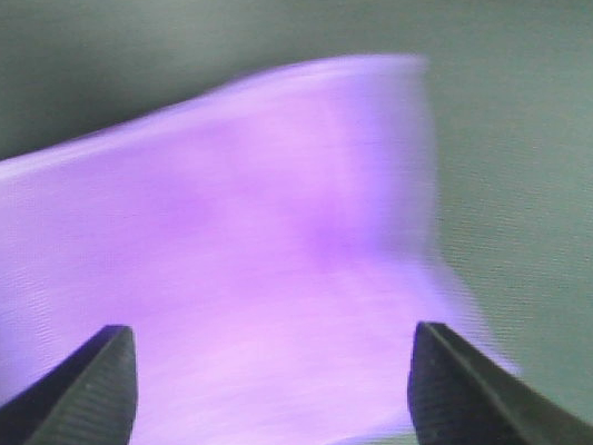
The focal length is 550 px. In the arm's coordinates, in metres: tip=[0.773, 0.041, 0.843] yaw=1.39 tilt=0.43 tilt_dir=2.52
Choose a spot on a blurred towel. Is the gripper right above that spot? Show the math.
Blurred towel: pixel (208, 254)
Where the gripper would land: (216, 301)
Gap right in the image: about -0.004 m
Gap up in the image: about 0.019 m
Image right, in the arm's axes = (cos(yaw), sin(yaw)) = (cos(1.39), sin(1.39)) = (0.180, 0.984)
Image up, in the arm's axes = (-sin(yaw), cos(yaw)) = (-0.984, 0.180)
Move = gap right * image right + gap up * image up = -0.004 * (0.180, 0.984) + 0.019 * (-0.984, 0.180) = (-0.019, -0.001) m
New position = tip + move = (0.773, 0.041) + (-0.019, -0.001) = (0.754, 0.040) m
Length of the move = sqrt((-0.019)^2 + (-0.001)^2) = 0.019 m
Lined up (within 0.02 m)? 0.019 < 0.02, so yes
